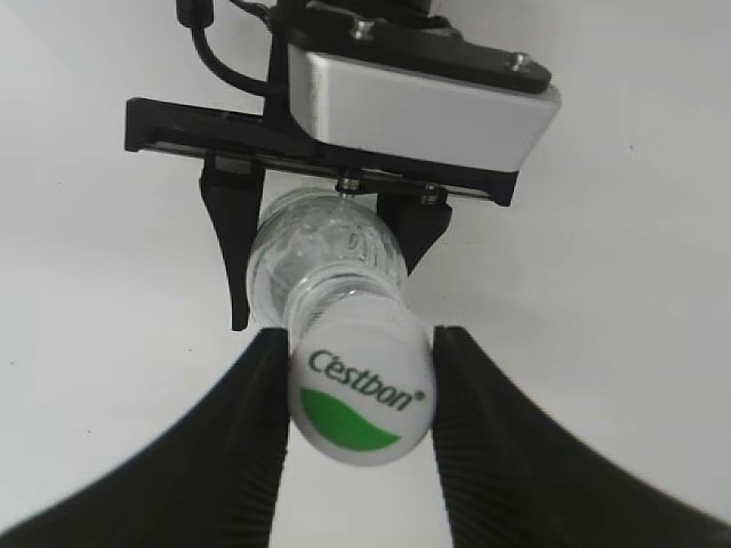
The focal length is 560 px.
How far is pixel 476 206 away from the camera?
31.4 cm

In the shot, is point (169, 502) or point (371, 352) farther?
point (371, 352)

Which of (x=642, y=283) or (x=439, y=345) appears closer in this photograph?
(x=439, y=345)

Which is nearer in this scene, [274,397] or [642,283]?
[274,397]

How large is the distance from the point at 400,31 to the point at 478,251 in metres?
0.188

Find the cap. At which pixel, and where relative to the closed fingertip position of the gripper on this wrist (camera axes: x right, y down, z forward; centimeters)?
(361, 394), offset (0.0, 0.1, -1.5)

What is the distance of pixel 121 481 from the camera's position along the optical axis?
0.223 feet

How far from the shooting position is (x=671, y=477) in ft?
1.096

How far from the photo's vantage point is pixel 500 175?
23.5 centimetres

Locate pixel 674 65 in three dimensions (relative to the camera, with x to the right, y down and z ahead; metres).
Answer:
(0.176, -0.108, 0.325)

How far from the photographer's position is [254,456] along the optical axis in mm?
86

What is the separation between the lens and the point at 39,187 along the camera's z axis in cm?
28.3

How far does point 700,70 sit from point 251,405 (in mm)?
345

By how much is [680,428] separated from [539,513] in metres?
0.328

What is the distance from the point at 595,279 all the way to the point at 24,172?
12.20 inches

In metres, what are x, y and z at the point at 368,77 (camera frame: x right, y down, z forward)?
(0.000, -0.042, 0.134)

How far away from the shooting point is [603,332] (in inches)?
12.82

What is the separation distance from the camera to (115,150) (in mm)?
287
